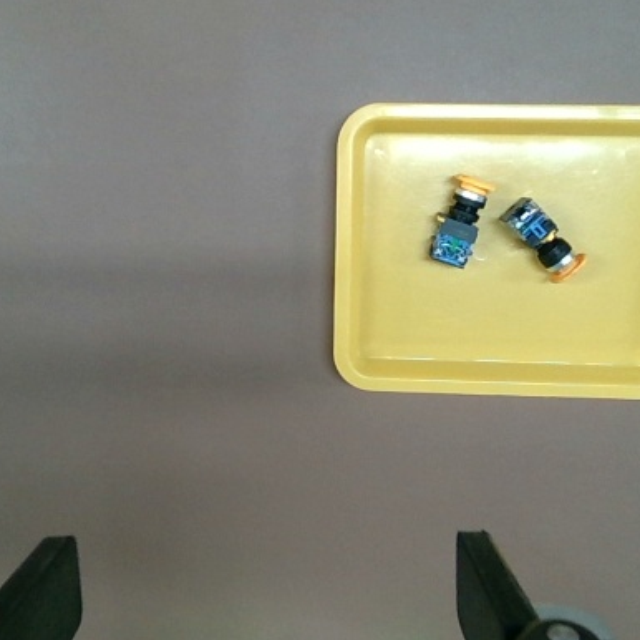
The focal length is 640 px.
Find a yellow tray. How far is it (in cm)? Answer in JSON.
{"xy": [625, 176], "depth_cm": 57.8}
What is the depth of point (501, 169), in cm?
58.5
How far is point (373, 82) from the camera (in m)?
0.577
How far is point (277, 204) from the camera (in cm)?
60.8
